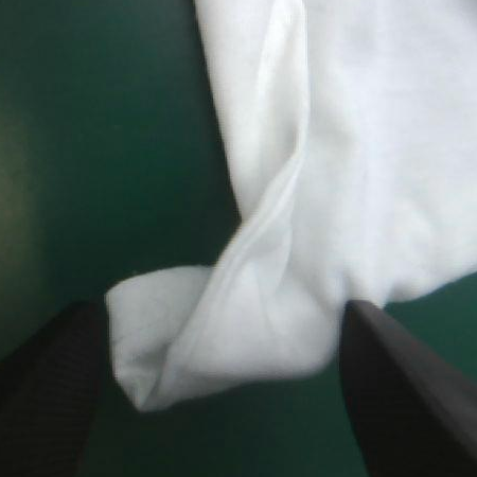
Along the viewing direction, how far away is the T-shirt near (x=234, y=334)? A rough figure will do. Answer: approx. 12 cm
